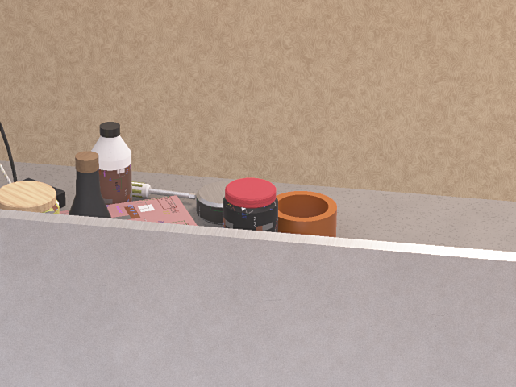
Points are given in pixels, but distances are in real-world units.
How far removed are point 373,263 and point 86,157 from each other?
50.9 centimetres

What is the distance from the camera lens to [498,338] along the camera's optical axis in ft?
5.805

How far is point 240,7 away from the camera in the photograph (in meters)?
2.767

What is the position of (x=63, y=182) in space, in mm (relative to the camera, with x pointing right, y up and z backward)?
(-302, 17, -2586)

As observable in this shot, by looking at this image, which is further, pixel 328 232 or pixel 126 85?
pixel 126 85

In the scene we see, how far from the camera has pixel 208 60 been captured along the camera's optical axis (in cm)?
281.8

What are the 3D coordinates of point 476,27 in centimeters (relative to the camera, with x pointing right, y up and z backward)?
(35.6, 27.2, -271.6)

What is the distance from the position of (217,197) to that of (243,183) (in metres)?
0.134

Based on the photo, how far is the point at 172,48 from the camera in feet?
9.247

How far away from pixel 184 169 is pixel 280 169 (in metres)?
0.170

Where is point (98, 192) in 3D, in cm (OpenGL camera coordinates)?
(-20.4, 0.2, -213.5)

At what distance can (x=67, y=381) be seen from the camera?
6.176ft

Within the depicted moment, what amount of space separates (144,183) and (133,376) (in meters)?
0.712

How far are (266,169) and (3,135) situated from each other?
0.615 meters

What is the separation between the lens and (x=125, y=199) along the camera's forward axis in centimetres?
245.7

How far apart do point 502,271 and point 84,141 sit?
1323mm

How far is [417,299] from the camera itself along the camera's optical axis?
1765 millimetres

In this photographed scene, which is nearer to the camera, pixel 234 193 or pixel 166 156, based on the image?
pixel 234 193

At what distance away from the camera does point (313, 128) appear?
2840 mm

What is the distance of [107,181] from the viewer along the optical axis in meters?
2.434
